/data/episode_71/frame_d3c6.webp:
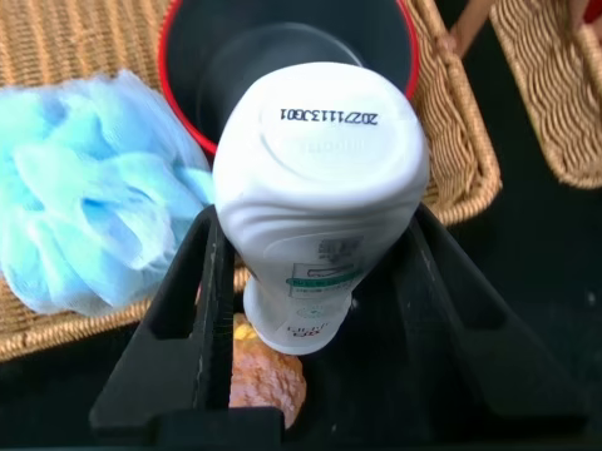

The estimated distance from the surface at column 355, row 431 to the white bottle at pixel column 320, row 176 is 0.232 metres.
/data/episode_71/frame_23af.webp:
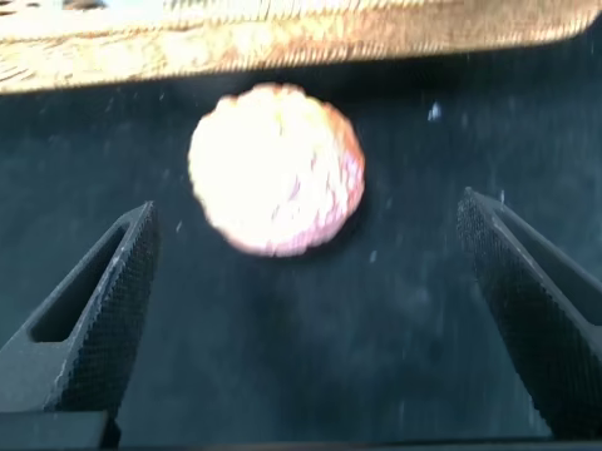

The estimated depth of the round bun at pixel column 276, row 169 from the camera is 0.158 metres.
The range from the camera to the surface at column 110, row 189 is 0.203 metres.
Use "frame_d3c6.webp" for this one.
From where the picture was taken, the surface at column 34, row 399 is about 0.259 metres away.
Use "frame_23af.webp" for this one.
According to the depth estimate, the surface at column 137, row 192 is 0.205 metres from the camera.
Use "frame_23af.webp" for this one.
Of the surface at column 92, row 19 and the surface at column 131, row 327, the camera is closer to the surface at column 131, row 327.
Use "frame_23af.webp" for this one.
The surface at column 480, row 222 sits 0.108 metres from the camera.
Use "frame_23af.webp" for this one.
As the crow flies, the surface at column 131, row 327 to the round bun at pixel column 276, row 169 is 0.084 metres.
